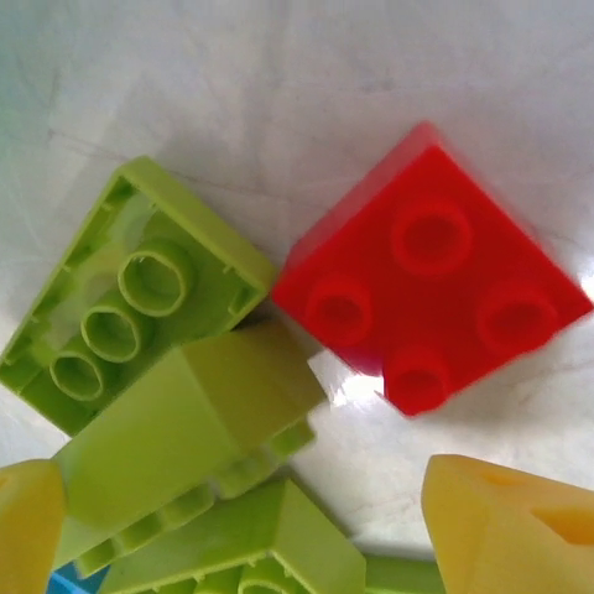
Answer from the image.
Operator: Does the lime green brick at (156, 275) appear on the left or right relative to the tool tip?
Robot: Left.
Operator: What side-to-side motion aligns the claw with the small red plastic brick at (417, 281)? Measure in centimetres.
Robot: Right by 2.4 cm.
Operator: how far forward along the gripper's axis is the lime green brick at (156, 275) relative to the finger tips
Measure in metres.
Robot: ~0.013 m.
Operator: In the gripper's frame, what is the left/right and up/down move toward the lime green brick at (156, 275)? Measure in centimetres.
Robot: Left by 1.6 cm / up by 3.7 cm.
